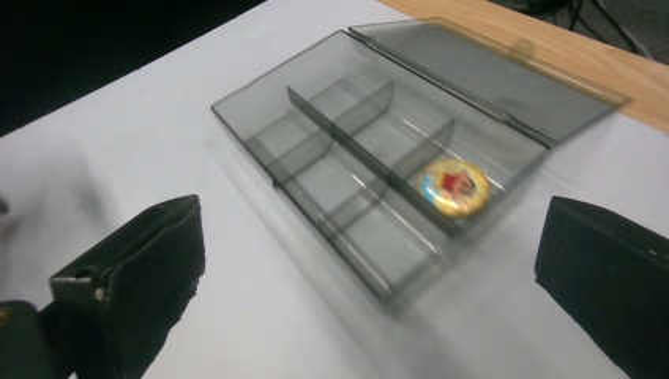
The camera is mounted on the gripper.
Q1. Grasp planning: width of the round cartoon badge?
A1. 4.3 cm

